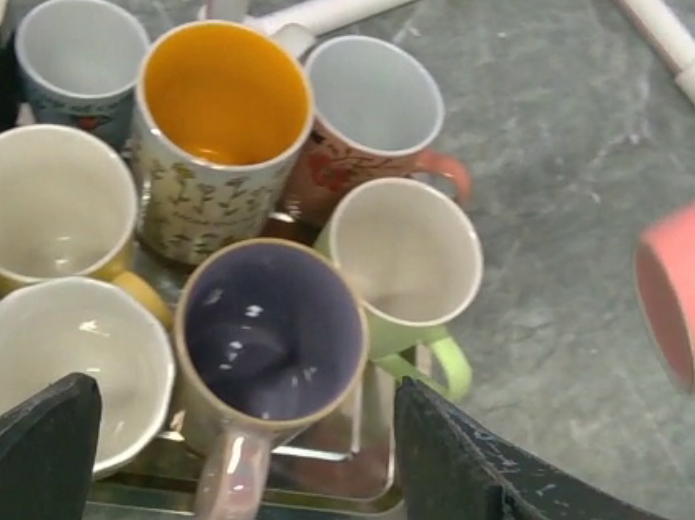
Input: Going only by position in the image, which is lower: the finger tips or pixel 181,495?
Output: pixel 181,495
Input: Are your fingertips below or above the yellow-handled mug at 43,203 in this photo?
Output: below
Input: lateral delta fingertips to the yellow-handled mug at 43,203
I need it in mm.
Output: 108 mm left
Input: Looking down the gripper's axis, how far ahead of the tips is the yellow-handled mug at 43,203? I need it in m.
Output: 0.17 m
